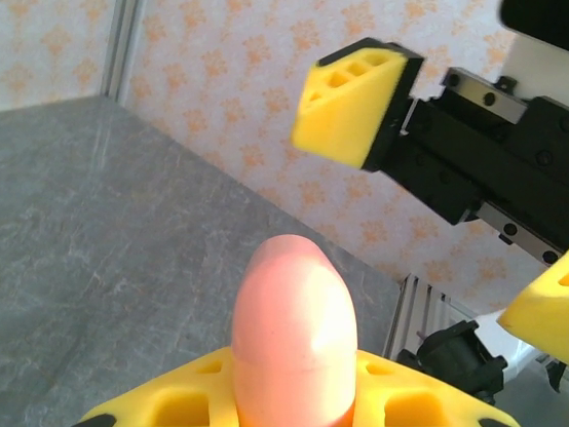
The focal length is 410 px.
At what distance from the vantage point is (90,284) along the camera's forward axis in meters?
0.465

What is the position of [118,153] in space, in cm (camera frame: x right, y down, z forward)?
(-28.2, -10.2, 69.2)

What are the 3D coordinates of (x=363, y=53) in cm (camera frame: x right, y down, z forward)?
(3.5, -7.0, 17.8)

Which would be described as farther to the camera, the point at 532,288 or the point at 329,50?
the point at 329,50

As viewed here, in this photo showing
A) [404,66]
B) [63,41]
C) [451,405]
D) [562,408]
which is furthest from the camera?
[63,41]

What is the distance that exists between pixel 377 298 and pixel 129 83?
66.5cm

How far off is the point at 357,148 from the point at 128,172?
55.2 cm

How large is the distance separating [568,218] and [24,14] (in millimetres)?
762

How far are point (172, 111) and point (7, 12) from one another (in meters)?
0.310

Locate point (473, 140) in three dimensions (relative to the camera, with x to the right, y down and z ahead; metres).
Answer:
(0.087, -0.034, 0.183)

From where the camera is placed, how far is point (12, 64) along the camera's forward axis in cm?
65.6

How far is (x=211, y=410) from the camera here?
0.063 meters

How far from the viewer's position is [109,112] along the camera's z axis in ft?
2.582

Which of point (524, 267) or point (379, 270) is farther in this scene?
point (379, 270)

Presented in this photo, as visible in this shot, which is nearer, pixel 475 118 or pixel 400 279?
pixel 475 118

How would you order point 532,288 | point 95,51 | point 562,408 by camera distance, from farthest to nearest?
point 95,51, point 562,408, point 532,288

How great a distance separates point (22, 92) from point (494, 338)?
0.803m

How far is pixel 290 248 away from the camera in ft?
0.247

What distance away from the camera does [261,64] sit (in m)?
0.737

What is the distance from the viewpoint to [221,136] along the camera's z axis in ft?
2.701

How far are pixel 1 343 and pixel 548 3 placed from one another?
471 mm

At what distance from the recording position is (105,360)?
40.3cm

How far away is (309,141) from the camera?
165 millimetres
